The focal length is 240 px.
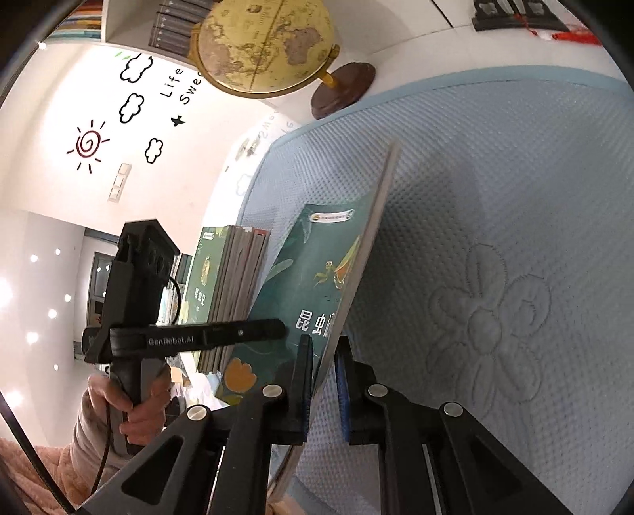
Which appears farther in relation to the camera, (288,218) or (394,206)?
(288,218)

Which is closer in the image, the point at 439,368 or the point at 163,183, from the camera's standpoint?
the point at 439,368

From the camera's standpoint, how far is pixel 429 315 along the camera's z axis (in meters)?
0.150

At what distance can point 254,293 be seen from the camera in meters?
0.329

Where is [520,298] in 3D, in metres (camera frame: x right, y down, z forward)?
(0.113, 0.011, 0.104)

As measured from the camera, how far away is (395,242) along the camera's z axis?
0.182 metres

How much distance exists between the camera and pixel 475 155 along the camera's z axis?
0.135 m

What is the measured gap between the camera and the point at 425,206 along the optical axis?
0.163 m

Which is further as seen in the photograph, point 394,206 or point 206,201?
point 206,201

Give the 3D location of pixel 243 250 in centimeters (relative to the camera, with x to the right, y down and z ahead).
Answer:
(-10.3, -3.8, 32.2)

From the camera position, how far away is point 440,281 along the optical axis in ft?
0.488

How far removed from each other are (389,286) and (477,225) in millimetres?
79

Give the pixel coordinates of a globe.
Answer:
(265, 43)

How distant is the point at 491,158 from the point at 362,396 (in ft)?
0.561

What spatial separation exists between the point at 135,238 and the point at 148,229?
0.53 inches

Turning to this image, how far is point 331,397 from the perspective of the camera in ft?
0.621

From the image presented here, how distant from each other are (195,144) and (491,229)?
1.687 meters

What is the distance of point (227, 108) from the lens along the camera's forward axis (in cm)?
132.9
